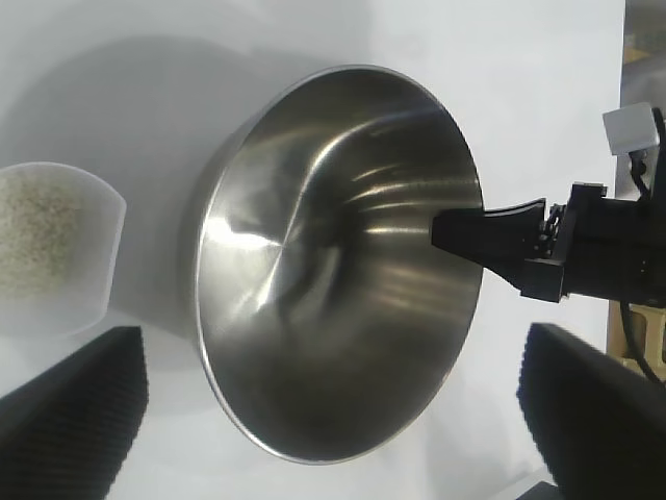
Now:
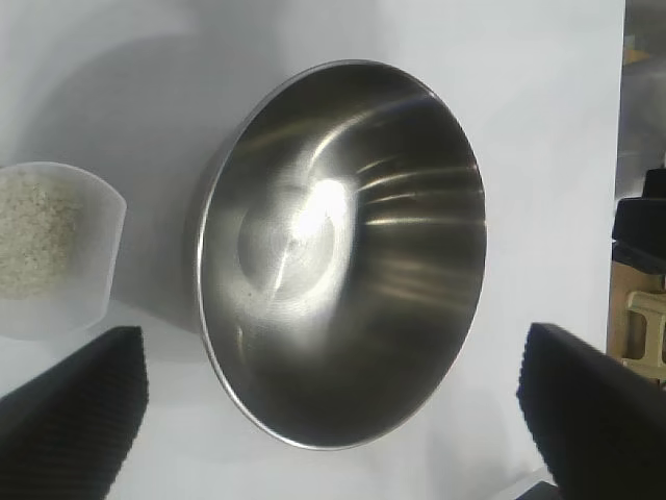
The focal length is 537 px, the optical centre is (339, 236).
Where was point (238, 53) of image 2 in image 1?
[240, 61]
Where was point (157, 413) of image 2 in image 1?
[152, 415]
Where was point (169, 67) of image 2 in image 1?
[171, 73]
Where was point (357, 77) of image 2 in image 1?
[356, 86]
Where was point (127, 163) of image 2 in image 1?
[128, 166]
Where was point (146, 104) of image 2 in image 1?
[147, 109]
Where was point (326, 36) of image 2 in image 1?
[326, 46]
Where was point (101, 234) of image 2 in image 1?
[100, 236]
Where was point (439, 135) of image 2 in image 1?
[436, 145]
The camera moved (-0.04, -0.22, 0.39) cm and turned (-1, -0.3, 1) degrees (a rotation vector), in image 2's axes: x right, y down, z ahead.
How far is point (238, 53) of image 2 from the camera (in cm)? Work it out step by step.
Same point in image 1: (240, 61)
Lens distortion: small
With the camera's turn undone = (240, 61) rotated by (1, 0.3, -1) degrees = (239, 52)
Parallax in x = 239 - 238 = 1 px, too small to triangulate
Depth: about 35.5 cm
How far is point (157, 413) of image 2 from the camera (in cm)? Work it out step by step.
Same point in image 1: (152, 415)
Lens distortion: small
With the camera's turn undone = (152, 415) rotated by (1, 0.3, -1) degrees = (159, 408)
Parallax in y = 408 - 413 = -5 px, too small to triangulate
Depth: about 33.3 cm
